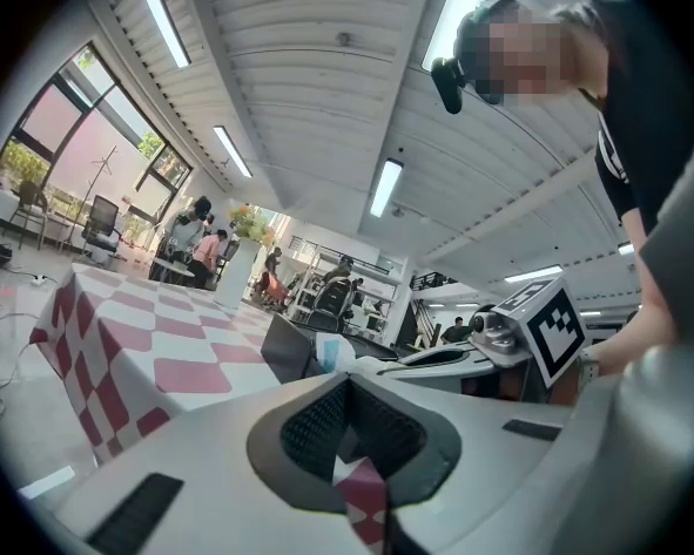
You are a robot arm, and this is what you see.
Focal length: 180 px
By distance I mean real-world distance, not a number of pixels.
| the point at column 417, row 221 ↔ the point at column 294, row 143 distance | 2.53 m |
| the point at column 291, row 161 distance from viewpoint | 2.77 m |
| depth at the point at column 294, row 143 | 2.35 m |
| the point at column 420, row 205 compared to the point at column 484, row 208, nearer | The point at column 484, row 208 |
| the point at column 369, row 183 depth estimate | 2.47 m |
